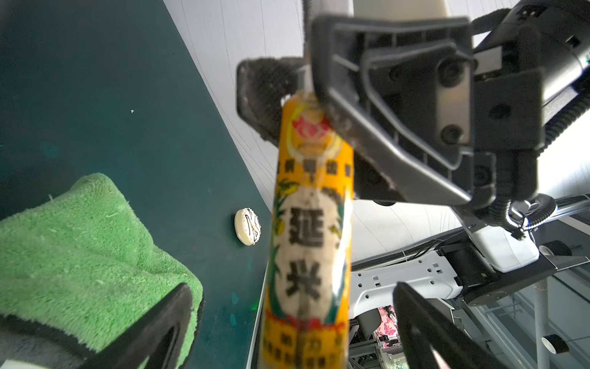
Operator: If the yellow-orange label at 304,337 were pushed straight toward the light-green rag at 87,273, which way would it move from the camera's view, left or right?
Robot: Left
Operator: With zero at the image's left edge, would a horizontal ruler reading at the yellow-orange label at 304,337 exceed one at the light-green rag at 87,273?
Robot: Yes
Operator: If they were matching objects, which would take up fewer pixels in this wrist-camera shot, the yellow-orange label at 304,337 or the light-green rag at 87,273?
Robot: The light-green rag
